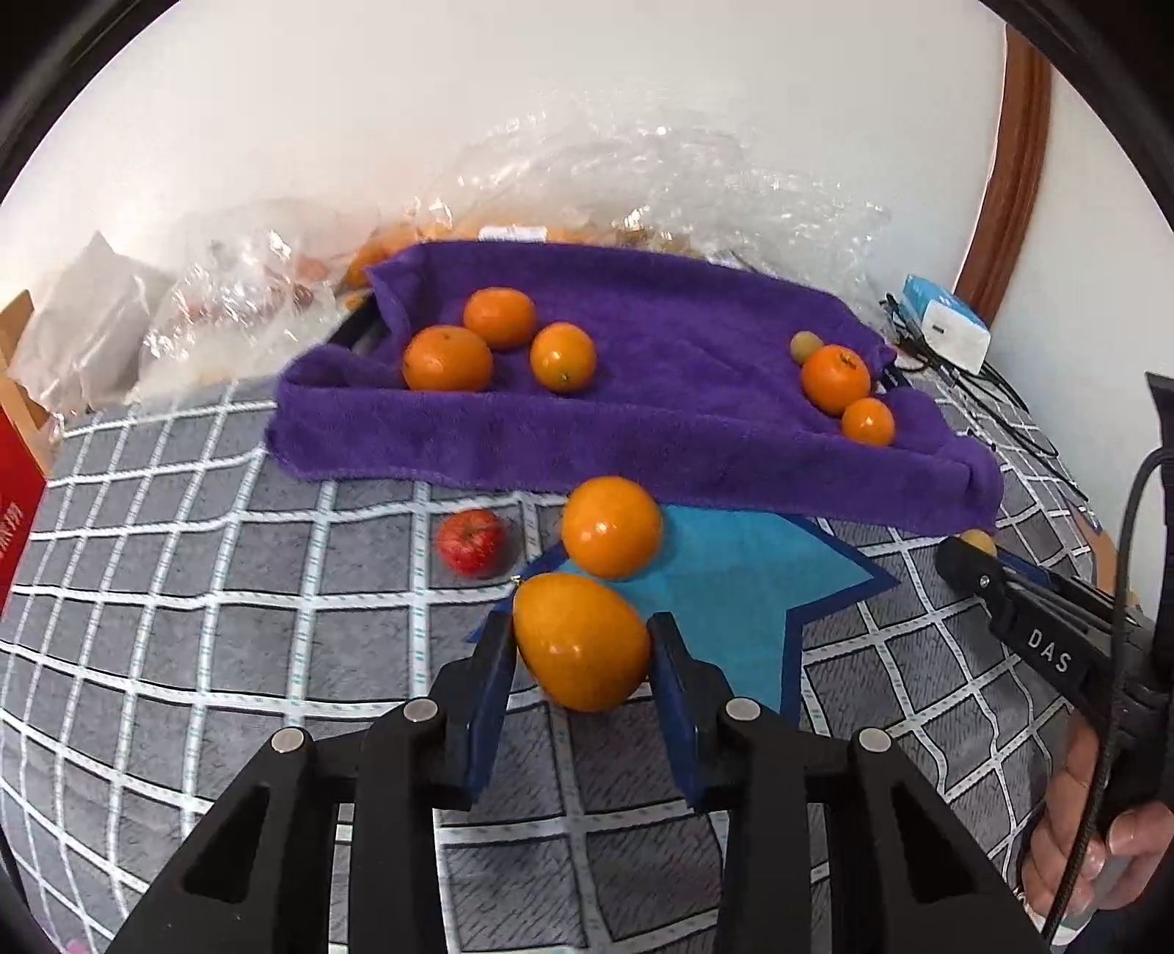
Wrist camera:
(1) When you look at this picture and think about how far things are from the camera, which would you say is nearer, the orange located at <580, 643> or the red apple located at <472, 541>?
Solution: the orange
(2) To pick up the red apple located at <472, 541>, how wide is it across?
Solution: 2.3 cm
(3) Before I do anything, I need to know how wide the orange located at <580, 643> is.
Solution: 3.1 cm
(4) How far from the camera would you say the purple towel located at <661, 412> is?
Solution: 15.4 cm
